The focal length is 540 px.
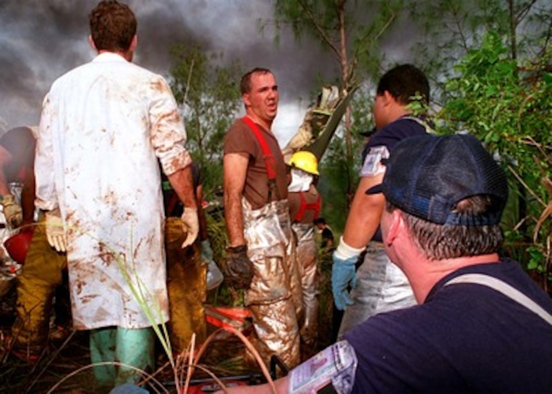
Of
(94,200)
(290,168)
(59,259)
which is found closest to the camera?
(94,200)

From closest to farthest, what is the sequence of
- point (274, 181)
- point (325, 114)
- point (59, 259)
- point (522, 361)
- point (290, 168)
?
point (522, 361), point (59, 259), point (274, 181), point (290, 168), point (325, 114)

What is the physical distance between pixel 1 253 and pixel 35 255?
2675 millimetres

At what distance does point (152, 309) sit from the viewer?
262cm

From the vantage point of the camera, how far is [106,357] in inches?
105

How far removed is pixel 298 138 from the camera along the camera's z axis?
10.3 metres

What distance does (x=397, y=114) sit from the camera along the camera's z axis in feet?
9.78

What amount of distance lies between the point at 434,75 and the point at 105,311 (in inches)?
359

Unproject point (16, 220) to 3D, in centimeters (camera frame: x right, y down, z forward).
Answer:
(-215, 20, 448)

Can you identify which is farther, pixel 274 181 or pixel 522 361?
pixel 274 181

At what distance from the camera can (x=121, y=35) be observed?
2678 millimetres

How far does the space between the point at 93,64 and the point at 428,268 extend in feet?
6.49

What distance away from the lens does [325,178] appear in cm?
1262

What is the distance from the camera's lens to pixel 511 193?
455 centimetres

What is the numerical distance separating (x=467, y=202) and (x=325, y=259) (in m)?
6.12

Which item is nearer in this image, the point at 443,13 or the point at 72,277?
the point at 72,277

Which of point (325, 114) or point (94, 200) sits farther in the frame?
point (325, 114)

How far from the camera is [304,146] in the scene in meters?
10.1

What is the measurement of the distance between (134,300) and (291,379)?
154 cm

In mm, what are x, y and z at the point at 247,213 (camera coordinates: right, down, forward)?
(-190, 112, 3656)

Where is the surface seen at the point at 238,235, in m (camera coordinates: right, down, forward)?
(-0.24, 0.25, 3.53)

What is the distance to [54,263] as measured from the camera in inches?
117

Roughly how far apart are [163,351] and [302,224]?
206cm
